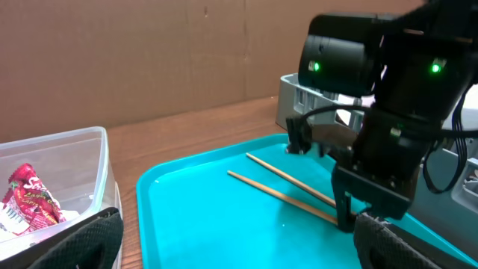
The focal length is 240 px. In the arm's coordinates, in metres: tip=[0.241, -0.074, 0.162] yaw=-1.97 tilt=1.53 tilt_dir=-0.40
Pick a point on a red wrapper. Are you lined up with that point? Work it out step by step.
Red wrapper: pixel (28, 199)
Going straight down, the gripper lands: below the image
Error right in the image: about -0.216 m
Error up in the image: about 0.114 m
Image right, in the arm's axes = (cos(yaw), sin(yaw)) = (cos(-1.97), sin(-1.97)) = (-0.389, -0.921)
Image up, in the arm's axes = (-sin(yaw), cos(yaw)) = (0.921, -0.389)
Move = error right * image right + error up * image up = -0.216 * (-0.389, -0.921) + 0.114 * (0.921, -0.389) = (0.189, 0.155) m
Goal = tip + move = (0.241, -0.074) + (0.189, 0.155) = (0.430, 0.081) m
Length of the move = sqrt(0.189^2 + 0.155^2) = 0.244 m
Lined up (within 0.02 m)? 0.244 >= 0.02, so no
